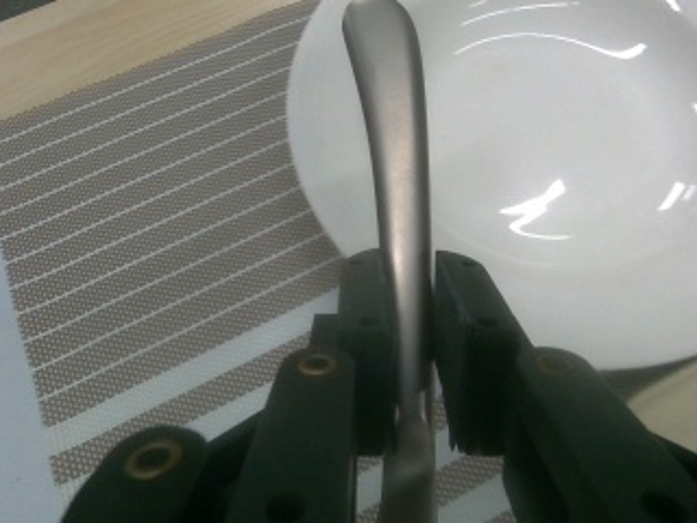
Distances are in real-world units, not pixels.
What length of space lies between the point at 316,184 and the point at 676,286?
0.434 feet

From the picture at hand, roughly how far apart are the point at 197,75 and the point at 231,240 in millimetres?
92

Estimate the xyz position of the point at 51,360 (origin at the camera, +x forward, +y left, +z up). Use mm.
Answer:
(194, 121, -40)

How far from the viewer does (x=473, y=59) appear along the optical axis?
219 mm

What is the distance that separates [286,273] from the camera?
0.200 meters

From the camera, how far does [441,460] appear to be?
6.76 inches

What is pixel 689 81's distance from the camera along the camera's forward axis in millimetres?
198

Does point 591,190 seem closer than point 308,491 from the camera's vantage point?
No

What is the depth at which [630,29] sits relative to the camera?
0.209 meters

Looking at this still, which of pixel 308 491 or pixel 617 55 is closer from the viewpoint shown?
pixel 308 491

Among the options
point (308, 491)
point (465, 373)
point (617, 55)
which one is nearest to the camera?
point (308, 491)

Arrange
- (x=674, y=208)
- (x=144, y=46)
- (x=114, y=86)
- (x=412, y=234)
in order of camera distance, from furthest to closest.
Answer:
(x=144, y=46) > (x=114, y=86) > (x=674, y=208) > (x=412, y=234)

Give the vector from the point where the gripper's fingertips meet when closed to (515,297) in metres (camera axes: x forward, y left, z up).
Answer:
(0.051, -0.045, -0.005)

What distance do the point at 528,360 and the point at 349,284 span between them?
0.111 feet

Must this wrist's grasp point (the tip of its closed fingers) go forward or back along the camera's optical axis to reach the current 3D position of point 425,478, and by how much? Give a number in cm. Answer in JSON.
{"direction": "back", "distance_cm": 2.2}

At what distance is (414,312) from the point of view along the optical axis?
9.4 centimetres

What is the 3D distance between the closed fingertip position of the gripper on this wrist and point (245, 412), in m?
0.101

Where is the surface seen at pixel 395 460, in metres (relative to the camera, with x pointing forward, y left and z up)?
(0.091, -0.009, -0.038)

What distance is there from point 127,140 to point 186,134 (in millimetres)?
28

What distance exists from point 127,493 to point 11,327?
18.8 centimetres

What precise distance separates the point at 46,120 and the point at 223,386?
0.520 feet

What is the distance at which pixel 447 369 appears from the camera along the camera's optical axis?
0.272 ft

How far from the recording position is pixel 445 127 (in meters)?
0.211

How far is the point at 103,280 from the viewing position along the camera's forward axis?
0.205 meters

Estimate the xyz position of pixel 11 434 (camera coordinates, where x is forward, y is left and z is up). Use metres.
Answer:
(0.187, 0.131, -0.068)

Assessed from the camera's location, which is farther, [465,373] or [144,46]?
[144,46]

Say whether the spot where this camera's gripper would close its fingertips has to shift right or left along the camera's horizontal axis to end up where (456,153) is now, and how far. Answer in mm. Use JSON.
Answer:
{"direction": "right", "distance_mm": 34}
